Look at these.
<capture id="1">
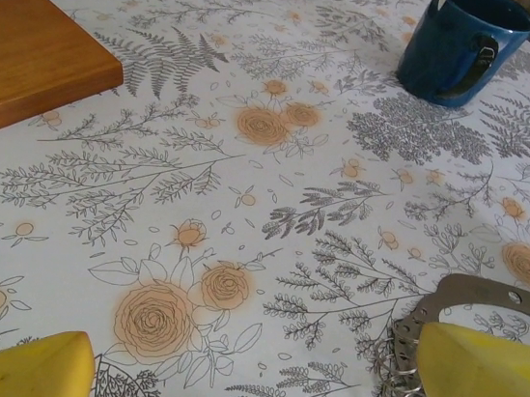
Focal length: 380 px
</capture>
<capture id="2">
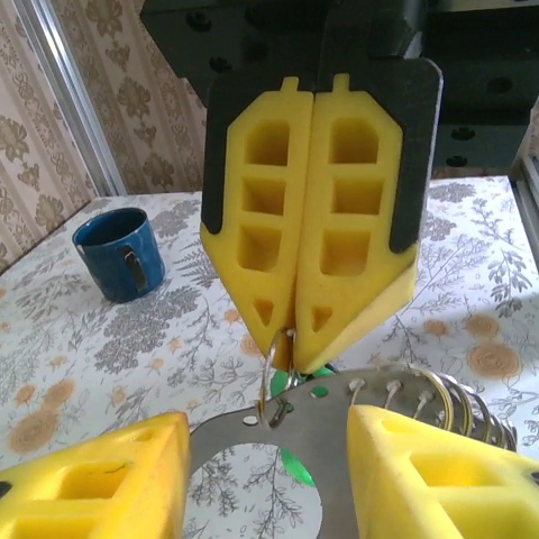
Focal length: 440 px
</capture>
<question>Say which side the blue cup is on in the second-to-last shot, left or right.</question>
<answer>right</answer>
